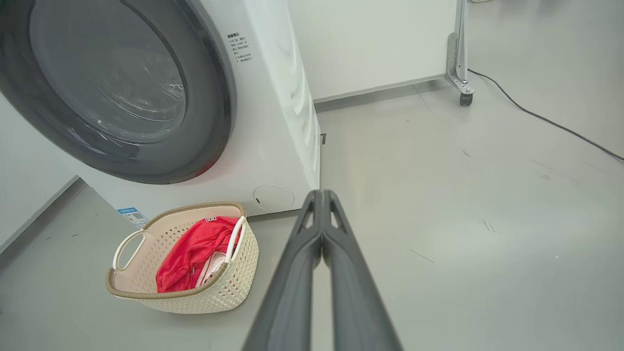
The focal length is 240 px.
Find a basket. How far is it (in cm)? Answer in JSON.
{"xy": [220, 294], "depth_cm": 43.3}
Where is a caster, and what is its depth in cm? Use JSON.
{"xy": [464, 98], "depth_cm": 85.7}
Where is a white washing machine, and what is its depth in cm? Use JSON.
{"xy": [157, 83], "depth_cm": 47.1}
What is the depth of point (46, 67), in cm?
42.4
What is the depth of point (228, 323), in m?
0.477
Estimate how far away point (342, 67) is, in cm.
96.3
